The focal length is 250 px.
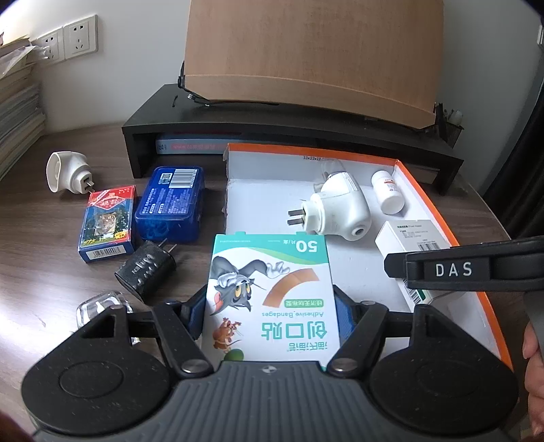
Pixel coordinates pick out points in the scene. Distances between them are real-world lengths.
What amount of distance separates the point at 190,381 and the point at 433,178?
450 millimetres

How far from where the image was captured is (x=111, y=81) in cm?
36.0

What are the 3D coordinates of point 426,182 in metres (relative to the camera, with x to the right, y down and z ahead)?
(0.266, -0.085, 0.369)

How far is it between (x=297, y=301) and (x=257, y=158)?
20.9 cm

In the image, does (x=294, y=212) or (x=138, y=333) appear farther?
(x=294, y=212)

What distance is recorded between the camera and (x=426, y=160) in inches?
13.12

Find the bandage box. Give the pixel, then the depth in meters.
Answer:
(270, 292), 0.127 meters

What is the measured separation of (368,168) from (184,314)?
11.58 inches

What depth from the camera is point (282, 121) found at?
0.28m

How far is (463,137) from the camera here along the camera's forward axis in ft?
1.65

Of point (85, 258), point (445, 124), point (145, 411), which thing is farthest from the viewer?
point (445, 124)

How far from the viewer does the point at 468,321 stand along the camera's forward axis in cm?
17.8

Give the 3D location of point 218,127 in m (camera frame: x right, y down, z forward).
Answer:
(-0.059, -0.116, 0.262)

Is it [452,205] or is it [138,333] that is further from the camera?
[452,205]

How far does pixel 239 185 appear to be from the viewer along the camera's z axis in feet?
0.98

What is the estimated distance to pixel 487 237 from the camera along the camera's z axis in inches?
11.98

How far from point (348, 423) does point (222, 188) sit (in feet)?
0.93

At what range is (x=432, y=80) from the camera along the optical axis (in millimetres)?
293
